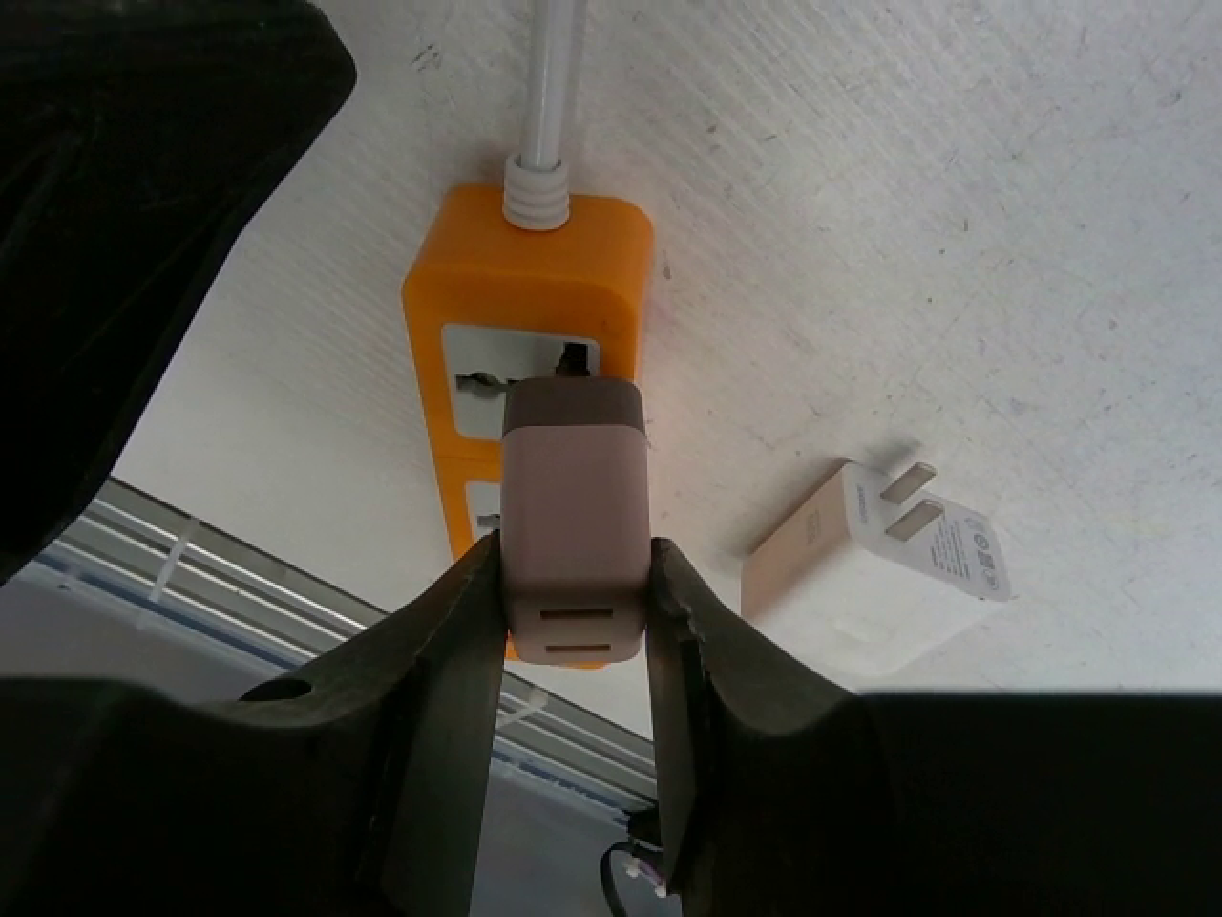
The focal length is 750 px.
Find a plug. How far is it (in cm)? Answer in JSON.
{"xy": [573, 501], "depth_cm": 12.9}
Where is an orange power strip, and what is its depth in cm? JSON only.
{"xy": [554, 249], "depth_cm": 14.9}
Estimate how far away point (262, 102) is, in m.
0.094
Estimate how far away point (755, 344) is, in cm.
18.6
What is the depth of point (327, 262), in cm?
18.4
